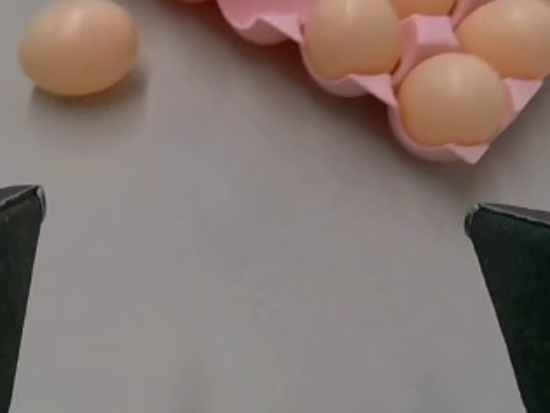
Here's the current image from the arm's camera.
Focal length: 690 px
What depth does the camera see the point at (0, 152) at?
around 25.5 centimetres
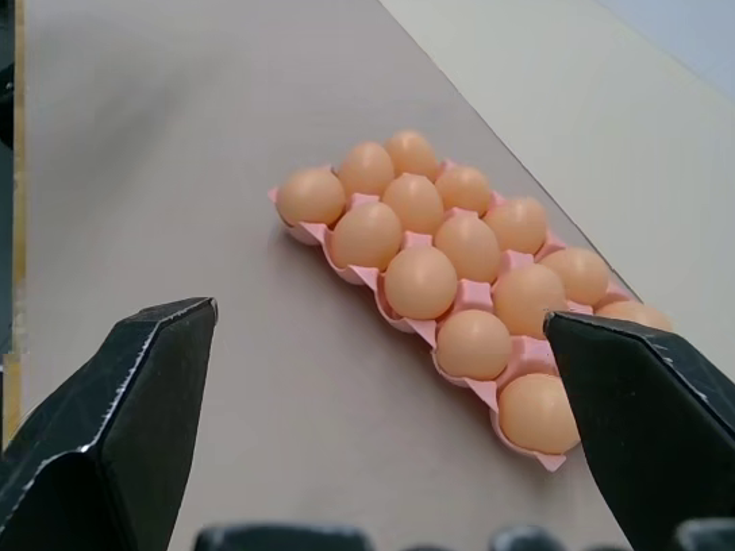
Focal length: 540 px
What depth does the camera see the point at (49, 128) at?
around 37.8 centimetres
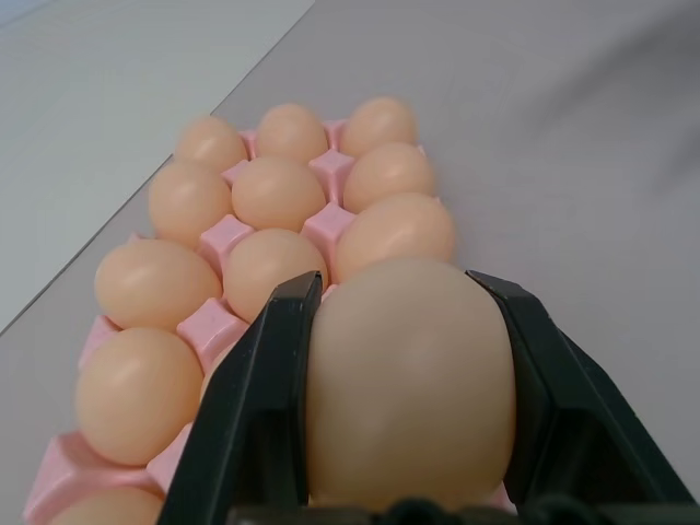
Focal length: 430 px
What depth does the camera see the point at (108, 213) at?
around 25.0 centimetres
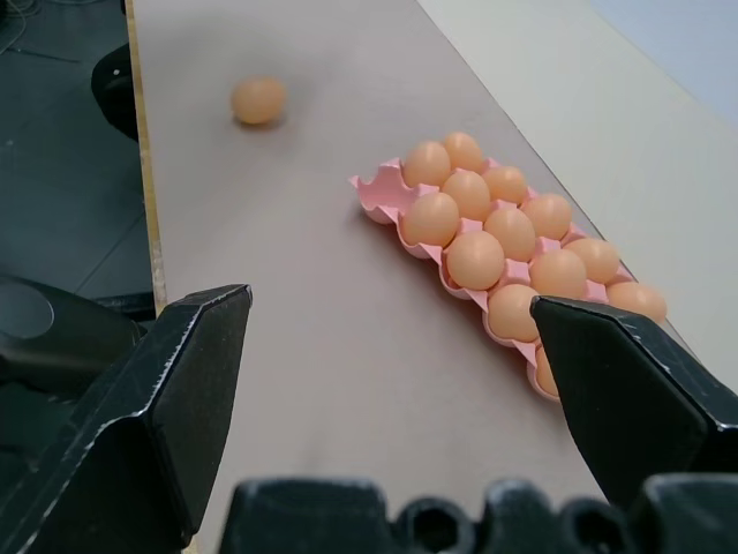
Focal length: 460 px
What depth does the camera see the point at (180, 246) at?
around 31.3 centimetres
